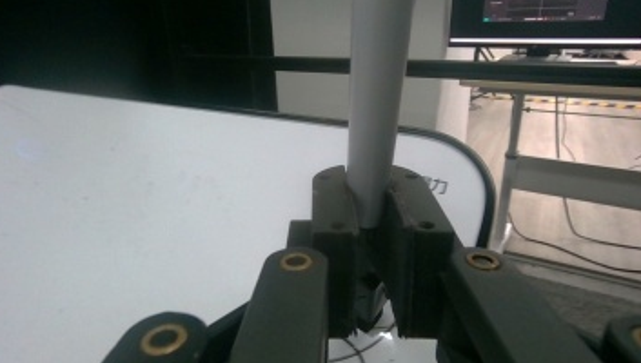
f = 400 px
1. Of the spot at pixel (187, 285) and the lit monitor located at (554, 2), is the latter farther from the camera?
Yes
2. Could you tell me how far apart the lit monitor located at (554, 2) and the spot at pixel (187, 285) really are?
The Euclidean distance from the lit monitor located at (554, 2) to the spot at pixel (187, 285) measures 154.0 centimeters.
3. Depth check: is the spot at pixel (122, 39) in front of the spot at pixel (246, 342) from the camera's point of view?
No
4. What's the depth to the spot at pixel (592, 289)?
From the lens, the spot at pixel (592, 289) is about 141.6 centimeters away.
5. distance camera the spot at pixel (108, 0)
Seen from the camera, the spot at pixel (108, 0) lies at a depth of 118.1 centimeters.
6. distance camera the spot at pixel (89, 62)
Along the camera's viewing axis, the spot at pixel (89, 62) is 117.3 centimeters out.
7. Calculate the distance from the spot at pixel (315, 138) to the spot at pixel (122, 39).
A straight line from the spot at pixel (315, 138) to the spot at pixel (122, 39) would be 129.8 centimeters long.
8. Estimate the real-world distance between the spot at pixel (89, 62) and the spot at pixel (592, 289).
As the crow flies, the spot at pixel (89, 62) to the spot at pixel (592, 289) is 185.5 centimeters.
